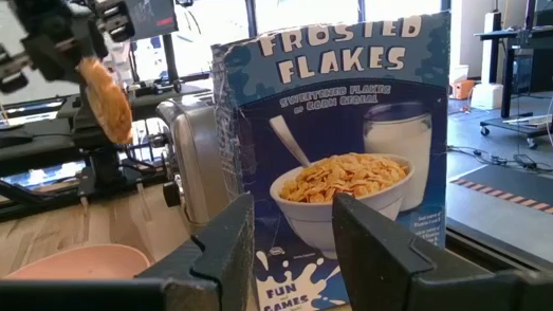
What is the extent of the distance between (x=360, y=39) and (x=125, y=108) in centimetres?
25.5

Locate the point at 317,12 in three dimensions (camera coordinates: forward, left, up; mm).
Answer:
(3698, -444, 1556)

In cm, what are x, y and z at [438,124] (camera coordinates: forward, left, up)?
(30.7, -14.2, 2.8)

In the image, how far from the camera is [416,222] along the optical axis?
13.15 inches

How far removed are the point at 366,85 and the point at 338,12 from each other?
3870mm

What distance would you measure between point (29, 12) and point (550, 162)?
3.446 metres

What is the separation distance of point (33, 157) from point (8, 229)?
0.427 metres

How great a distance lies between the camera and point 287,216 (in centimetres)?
30.0

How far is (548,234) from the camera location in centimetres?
192.8

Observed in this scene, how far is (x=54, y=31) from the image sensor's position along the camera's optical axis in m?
0.393

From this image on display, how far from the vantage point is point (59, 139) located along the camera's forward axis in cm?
103.4

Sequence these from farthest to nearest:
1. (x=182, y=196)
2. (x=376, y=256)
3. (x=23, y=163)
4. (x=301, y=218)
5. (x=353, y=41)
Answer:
1. (x=23, y=163)
2. (x=182, y=196)
3. (x=301, y=218)
4. (x=353, y=41)
5. (x=376, y=256)

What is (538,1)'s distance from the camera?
2.888 meters

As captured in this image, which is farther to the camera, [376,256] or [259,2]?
[259,2]

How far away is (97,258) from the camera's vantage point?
1.404 feet

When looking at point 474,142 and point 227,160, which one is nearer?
point 227,160

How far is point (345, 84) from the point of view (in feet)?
0.912

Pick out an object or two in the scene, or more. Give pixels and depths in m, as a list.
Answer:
- table (134,217): 0.599 m
